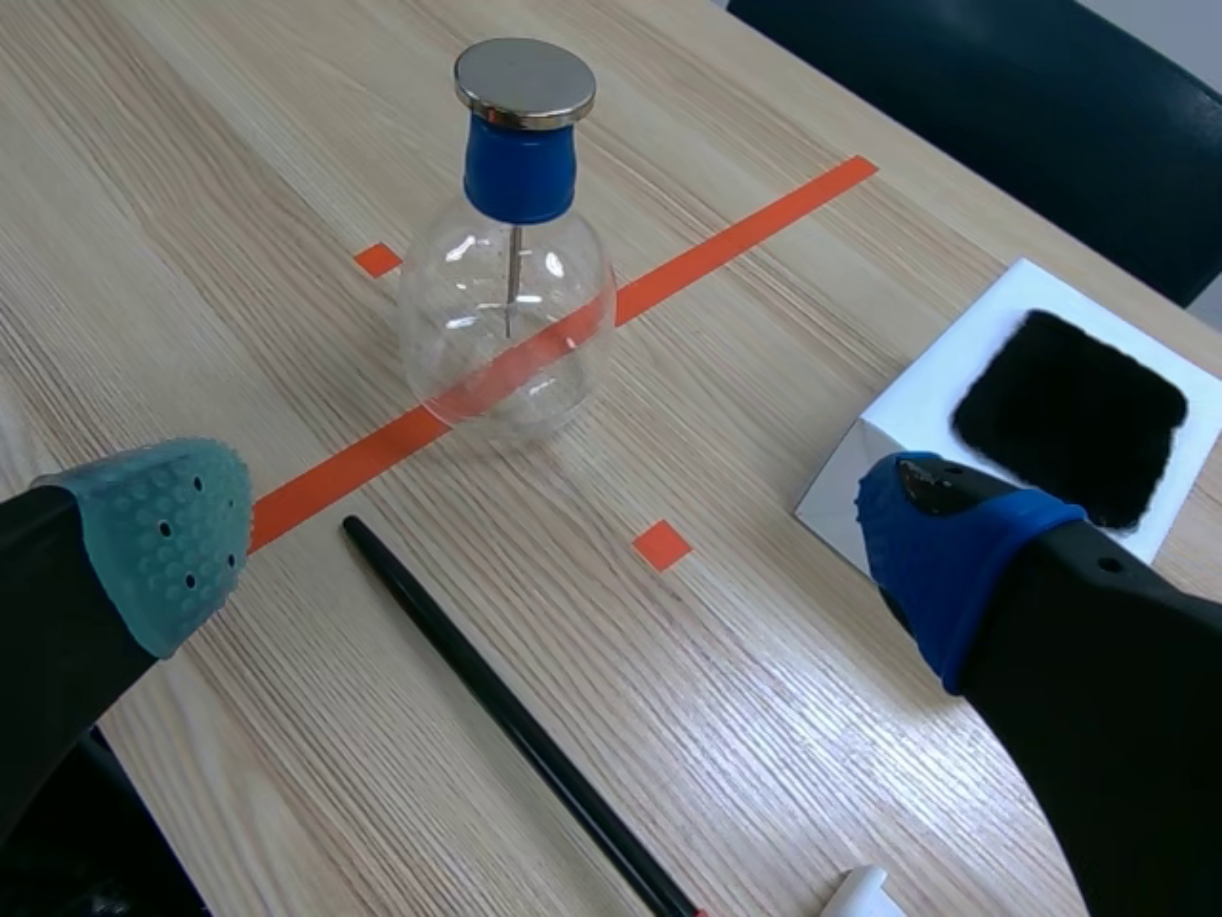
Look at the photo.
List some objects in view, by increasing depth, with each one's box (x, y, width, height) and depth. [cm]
- black chair: [0, 730, 208, 187], 24.0 cm
- black stick: [344, 516, 359, 401], 25.7 cm
- clear glass bottle: [399, 38, 216, 403], 28.1 cm
- white box: [796, 260, 426, 315], 29.0 cm
- black chair: [729, 0, 493, 306], 53.6 cm

